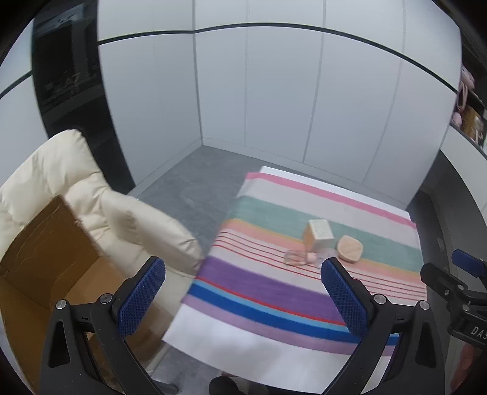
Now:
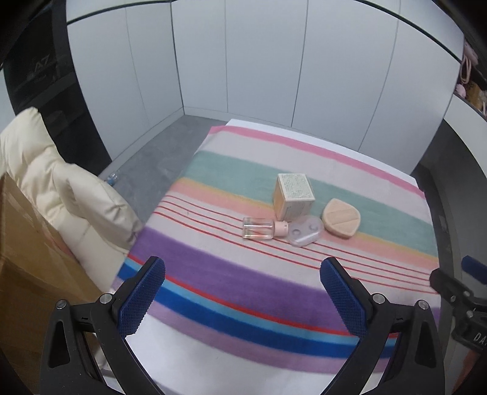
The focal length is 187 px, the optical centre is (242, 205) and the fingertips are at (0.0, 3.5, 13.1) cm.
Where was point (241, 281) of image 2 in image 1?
[287, 293]
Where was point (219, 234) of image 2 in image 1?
[269, 262]
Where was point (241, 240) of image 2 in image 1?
[285, 266]
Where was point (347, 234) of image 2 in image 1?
[353, 259]
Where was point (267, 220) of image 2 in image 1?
[302, 252]
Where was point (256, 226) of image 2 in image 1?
[295, 256]
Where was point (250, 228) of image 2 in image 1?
[291, 257]
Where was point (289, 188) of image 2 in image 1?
[317, 230]
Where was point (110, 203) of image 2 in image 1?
[184, 238]
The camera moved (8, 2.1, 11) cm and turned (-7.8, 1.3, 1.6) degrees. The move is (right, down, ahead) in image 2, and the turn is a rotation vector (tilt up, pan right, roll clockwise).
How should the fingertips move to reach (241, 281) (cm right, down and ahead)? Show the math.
In image 1: (287, 293)
Lens distortion: too large to triangulate
Depth by eye ≈ 22.1 cm
Right of the camera ≈ -0.1 cm
Down from the camera ≈ 9.5 cm
Offset = (right, down, depth) - fingertips = (-0.1, 9.5, 22.1) - (0.0, 3.5, 13.1) = (-0.1, 6.0, 9.0) cm
Between the fingers? no
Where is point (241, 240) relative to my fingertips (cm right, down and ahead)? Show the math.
In image 1: (285, 266)
Lens distortion: too large to triangulate
Depth by eye ≈ 25.5 cm
Right of the camera = (x - centre x) * depth / focal length = (241 - 242) * 25.5 / 187 = -0.1 cm
Down from the camera = (y - centre y) * depth / focal length = (240 - 205) * 25.5 / 187 = 4.8 cm
Offset = (right, down, depth) - fingertips = (-0.1, 4.8, 25.5) - (0.0, 3.5, 13.1) = (-0.1, 1.3, 12.4) cm
Between the fingers? no
